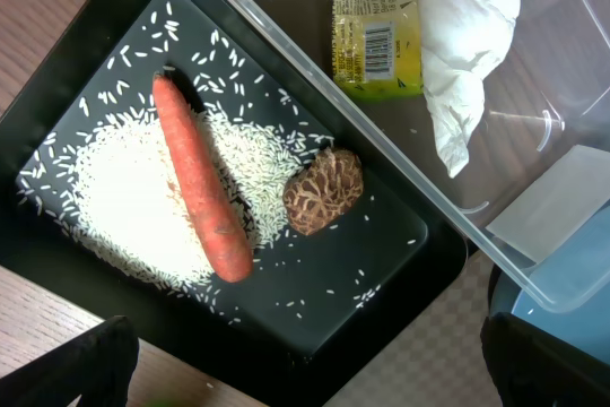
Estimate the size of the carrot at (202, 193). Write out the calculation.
Actual span ≈ 13.3 cm
Edges: (153, 80), (240, 280)
Span in the image = √((240 − 153)² + (280 − 80)²) = 218 px
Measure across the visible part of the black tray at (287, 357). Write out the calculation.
Actual span ≈ 27.4 cm
Edges: (33, 77), (388, 341)
Span in the image = √((388 − 33)² + (341 − 77)²) = 442 px
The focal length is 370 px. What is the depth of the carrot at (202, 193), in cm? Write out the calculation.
Depth = focal length × actual span ÷ span in the image = 370 × 13.3 ÷ 218 = 22.6 cm
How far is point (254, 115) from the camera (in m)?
0.236
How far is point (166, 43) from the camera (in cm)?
21.4
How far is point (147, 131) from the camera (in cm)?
22.8
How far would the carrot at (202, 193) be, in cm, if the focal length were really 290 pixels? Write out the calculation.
Depth = focal length × actual span ÷ span in the image = 290 × 13.3 ÷ 218 = 17.7 cm
